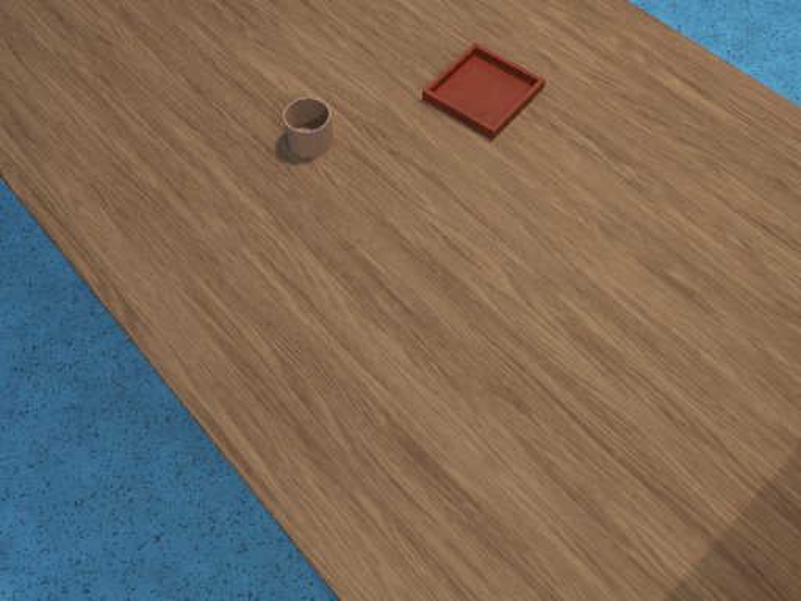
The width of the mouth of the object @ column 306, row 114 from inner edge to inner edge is 56 millimetres.
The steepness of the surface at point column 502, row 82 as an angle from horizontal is 0 deg.
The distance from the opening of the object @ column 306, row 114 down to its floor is 43 millimetres.
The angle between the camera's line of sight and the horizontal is 60 deg.
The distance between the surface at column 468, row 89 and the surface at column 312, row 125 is 221 millimetres.
